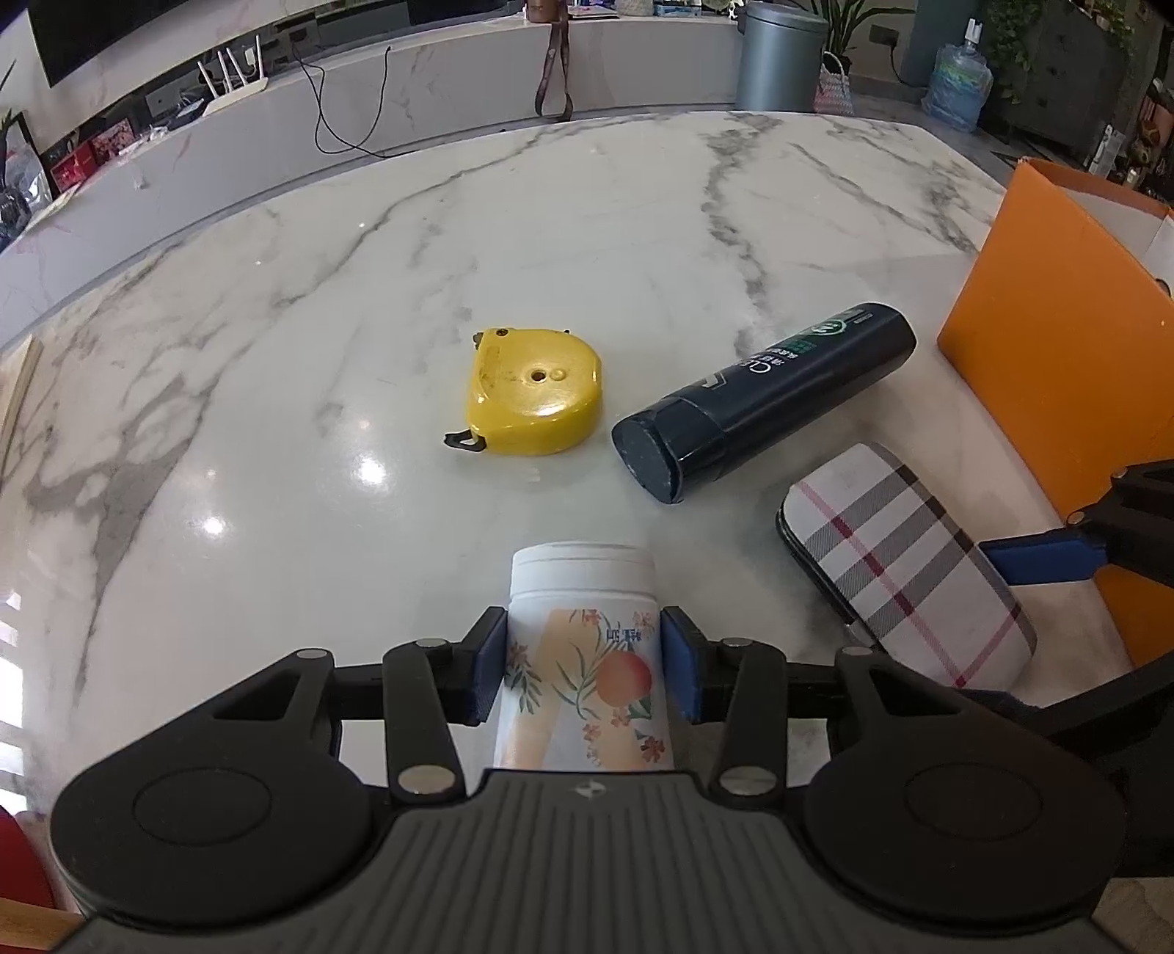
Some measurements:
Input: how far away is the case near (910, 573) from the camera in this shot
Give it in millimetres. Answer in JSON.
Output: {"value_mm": 150}
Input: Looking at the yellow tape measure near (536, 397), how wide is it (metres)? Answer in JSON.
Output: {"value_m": 0.048}
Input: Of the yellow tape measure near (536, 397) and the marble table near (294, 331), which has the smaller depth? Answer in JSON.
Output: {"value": "yellow tape measure"}
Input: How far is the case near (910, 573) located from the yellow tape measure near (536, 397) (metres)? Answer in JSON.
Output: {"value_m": 0.139}
